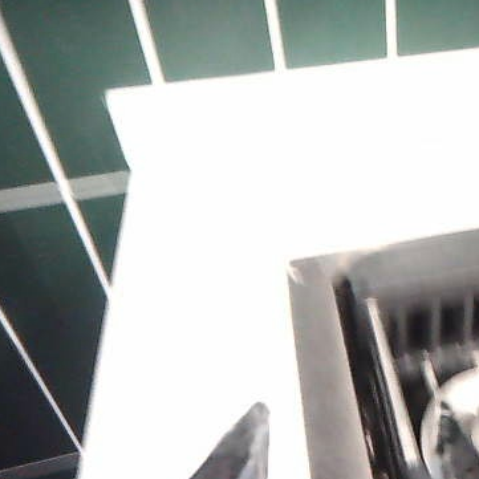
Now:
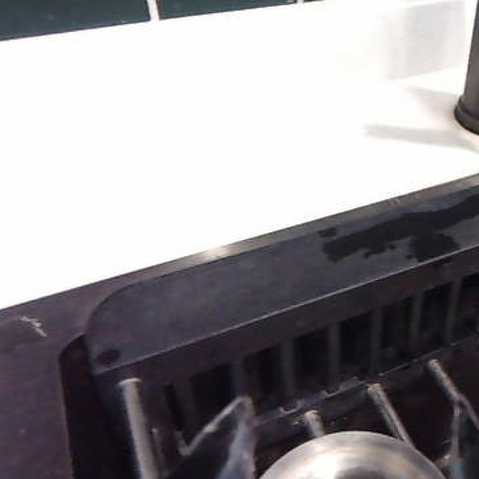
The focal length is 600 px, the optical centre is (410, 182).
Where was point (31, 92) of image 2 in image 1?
[309, 105]
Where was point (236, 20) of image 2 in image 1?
[448, 59]
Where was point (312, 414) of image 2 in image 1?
[478, 353]
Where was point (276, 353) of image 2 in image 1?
[461, 304]
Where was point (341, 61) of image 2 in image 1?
out of view
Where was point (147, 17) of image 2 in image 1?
[388, 56]
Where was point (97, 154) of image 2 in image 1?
[344, 151]
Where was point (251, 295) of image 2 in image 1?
[450, 260]
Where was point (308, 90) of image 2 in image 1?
out of view
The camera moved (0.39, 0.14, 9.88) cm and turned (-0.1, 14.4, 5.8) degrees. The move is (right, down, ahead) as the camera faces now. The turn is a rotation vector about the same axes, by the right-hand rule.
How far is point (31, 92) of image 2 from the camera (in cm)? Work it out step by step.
Same point in image 1: (309, 105)
Lens distortion: small
With the camera's turn undone = (309, 105) rotated by (0.1, -14.4, -5.8) degrees = (135, 117)
Shift in x = 135 − 31 = 104 px
Pixels from centre = 135 − 410 = -275 px
Depth = (focal length × move right − pixels from centre × move ahead) / shift = (600 × 0.39 − (-275) × 9.88) / 104 = (234 − (-2717)) / 104 = 2951 / 104 = 28.4 cm
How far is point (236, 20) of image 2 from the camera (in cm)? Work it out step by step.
Same point in image 1: (448, 59)
Lens distortion: small
With the camera's turn undone = (448, 59) rotated by (0.1, -14.4, -5.8) degrees = (283, 60)
Shift in x = 283 − 236 = 47 px
Pixels from centre = 283 − 410 = -127 px
Depth = (focal length × move right − pixels from centre × move ahead) / shift = (600 × 0.39 − (-127) × 9.88) / 47 = (234 − (-1254.76)) / 47 = 1488.76 / 47 = 31.7 cm
